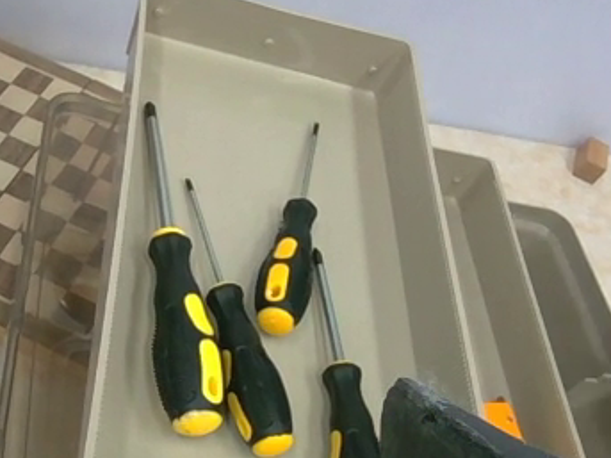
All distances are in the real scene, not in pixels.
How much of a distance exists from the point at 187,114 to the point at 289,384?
172 mm

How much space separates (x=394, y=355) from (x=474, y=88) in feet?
1.85

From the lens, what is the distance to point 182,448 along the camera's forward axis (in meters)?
0.31

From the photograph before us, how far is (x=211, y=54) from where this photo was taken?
0.48 m

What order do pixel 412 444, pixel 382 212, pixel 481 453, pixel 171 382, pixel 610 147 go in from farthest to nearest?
pixel 610 147
pixel 382 212
pixel 171 382
pixel 412 444
pixel 481 453

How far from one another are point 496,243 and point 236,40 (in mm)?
224

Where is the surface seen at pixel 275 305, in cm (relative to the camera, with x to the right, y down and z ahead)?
(-1.5, 3.5, 35.3)

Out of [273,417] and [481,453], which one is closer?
[481,453]

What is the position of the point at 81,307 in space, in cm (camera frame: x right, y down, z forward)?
(-16.4, 5.7, 54.4)

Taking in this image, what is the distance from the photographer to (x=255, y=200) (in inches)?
16.41

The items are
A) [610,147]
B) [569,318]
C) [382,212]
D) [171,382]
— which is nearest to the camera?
[171,382]

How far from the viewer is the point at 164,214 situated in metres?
0.38

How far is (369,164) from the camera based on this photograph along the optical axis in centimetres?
47.0

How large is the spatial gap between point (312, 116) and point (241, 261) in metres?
0.13

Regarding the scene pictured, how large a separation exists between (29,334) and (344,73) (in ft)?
0.91

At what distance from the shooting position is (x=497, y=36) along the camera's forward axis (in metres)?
0.84

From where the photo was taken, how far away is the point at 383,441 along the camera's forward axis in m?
0.15

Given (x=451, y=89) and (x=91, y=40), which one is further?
(x=451, y=89)

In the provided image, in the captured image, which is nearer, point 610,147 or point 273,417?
point 273,417

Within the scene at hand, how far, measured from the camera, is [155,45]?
46.4cm

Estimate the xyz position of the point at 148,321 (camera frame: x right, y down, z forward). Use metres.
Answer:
(-0.071, 0.042, 0.340)

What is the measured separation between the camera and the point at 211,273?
0.37 meters

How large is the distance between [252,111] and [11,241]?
0.23m
